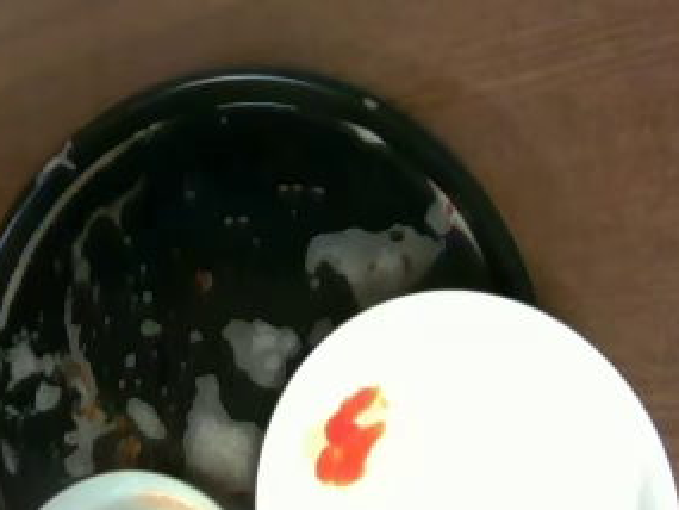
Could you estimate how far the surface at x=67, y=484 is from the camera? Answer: approximately 0.448 m
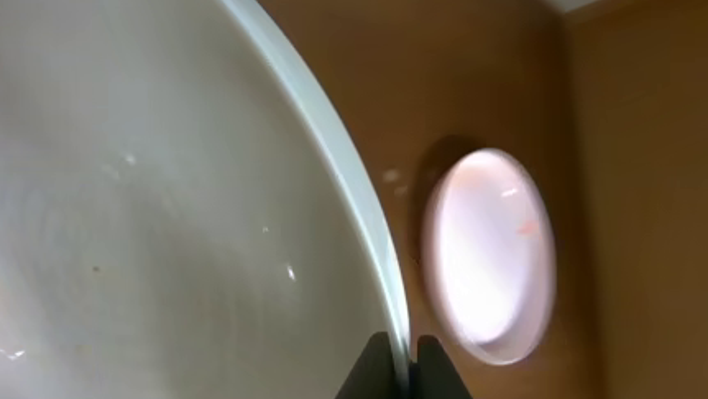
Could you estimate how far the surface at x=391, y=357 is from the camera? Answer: approximately 0.083 m
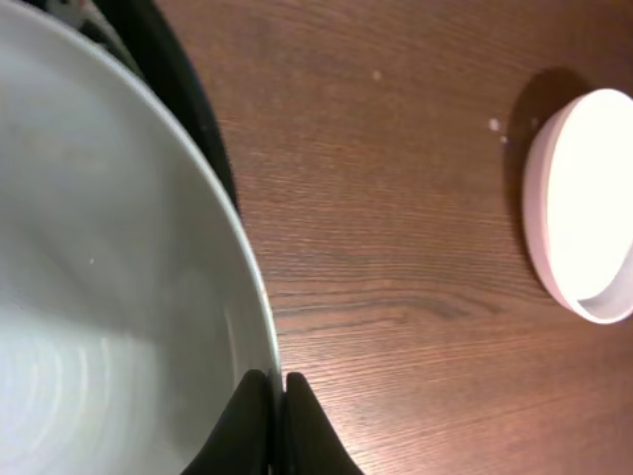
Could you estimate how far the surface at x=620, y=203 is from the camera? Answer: approximately 0.414 m
